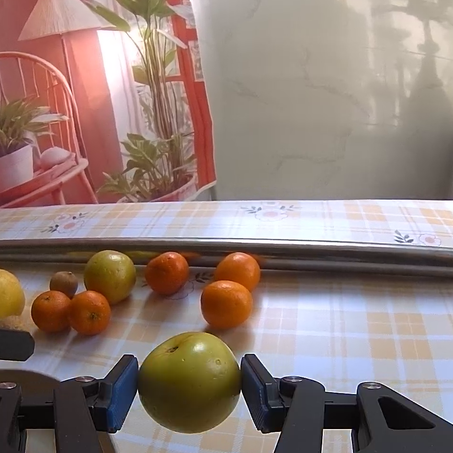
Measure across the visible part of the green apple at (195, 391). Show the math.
Real size ~ 3.8 cm
Edge pixels: (163, 343), (217, 424)
Size in the image = sqrt((217 - 163)**2 + (424 - 343)**2) = 97 px
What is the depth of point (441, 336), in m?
0.22
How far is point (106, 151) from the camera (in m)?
0.93
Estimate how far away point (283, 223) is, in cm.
39.4
